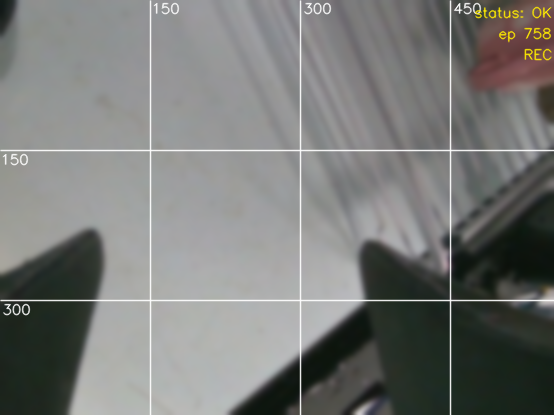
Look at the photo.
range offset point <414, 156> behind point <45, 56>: 17.5 cm
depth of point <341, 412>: 42.3 cm
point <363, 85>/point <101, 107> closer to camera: point <101, 107>
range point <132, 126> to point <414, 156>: 28.7 cm
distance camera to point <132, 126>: 32.8 cm
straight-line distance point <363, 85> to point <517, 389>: 39.9 cm
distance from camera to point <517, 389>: 7.1 cm
